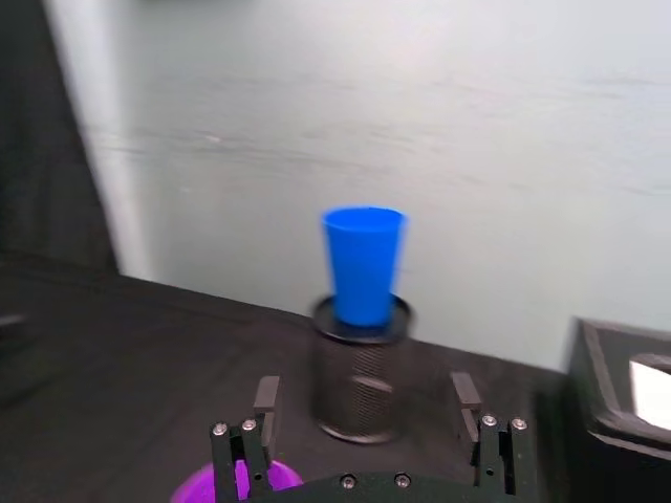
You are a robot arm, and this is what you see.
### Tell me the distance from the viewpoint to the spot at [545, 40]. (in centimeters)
57.3 cm

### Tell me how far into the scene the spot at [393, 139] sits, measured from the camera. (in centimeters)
70.0 cm

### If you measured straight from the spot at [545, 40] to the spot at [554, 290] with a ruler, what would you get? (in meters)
0.384 m

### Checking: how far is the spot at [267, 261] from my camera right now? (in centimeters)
88.7 cm

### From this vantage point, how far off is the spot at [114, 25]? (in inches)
32.8 in

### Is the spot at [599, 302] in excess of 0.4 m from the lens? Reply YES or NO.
YES

